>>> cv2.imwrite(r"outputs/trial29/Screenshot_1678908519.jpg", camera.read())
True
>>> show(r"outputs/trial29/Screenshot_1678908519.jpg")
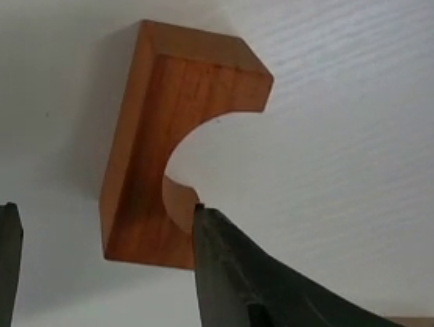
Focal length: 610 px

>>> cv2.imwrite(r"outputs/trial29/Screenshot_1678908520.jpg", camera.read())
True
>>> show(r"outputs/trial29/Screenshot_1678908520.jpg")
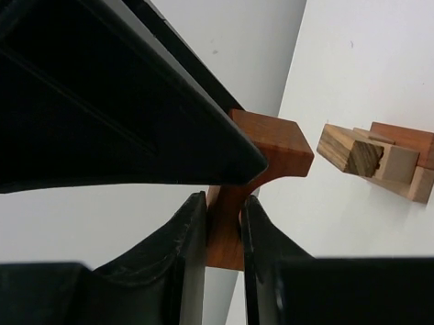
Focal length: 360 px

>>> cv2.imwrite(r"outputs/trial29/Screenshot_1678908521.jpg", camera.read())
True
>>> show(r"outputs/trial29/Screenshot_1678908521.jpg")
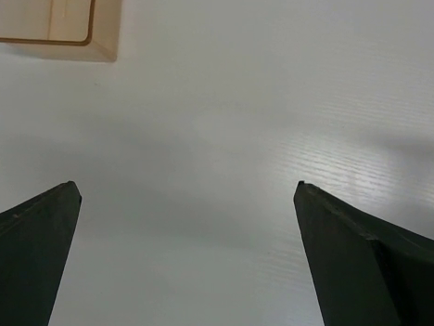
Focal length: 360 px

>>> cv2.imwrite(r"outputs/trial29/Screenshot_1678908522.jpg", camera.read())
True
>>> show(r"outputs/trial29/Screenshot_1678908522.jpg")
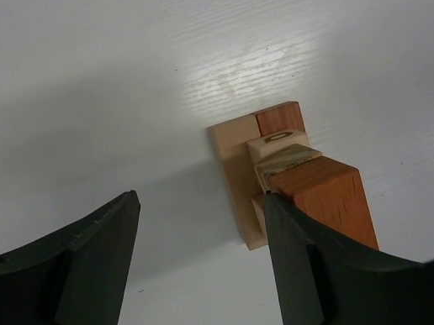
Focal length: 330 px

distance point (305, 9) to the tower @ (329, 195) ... 14.4cm
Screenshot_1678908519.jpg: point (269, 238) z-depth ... 20.9cm
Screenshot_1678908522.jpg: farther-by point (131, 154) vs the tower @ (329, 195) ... 8.8cm
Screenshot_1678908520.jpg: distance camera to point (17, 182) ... 10.5cm
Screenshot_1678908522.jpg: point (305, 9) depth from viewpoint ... 21.6cm
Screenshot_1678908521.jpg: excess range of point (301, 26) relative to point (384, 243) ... 21.3cm
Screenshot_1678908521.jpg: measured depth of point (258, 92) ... 30.1cm
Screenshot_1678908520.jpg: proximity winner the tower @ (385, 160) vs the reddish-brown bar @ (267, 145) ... the reddish-brown bar
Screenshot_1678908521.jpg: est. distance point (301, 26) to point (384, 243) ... 25.2cm
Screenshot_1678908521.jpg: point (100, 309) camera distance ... 31.5cm
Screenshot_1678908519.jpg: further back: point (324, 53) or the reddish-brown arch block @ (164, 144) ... point (324, 53)
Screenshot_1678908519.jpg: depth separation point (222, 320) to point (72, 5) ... 5.5cm
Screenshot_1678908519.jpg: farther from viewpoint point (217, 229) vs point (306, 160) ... point (306, 160)
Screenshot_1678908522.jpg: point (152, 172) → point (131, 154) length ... 1.8cm
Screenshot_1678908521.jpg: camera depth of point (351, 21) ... 29.4cm
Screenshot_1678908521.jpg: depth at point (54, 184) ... 31.5cm
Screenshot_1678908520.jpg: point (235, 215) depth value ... 13.6cm
